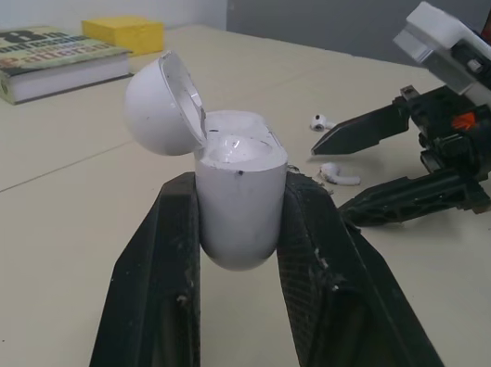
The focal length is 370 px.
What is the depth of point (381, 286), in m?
0.061
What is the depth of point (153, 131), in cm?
7.7
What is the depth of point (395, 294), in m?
0.061
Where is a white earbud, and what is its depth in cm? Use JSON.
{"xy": [330, 170], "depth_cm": 25.9}
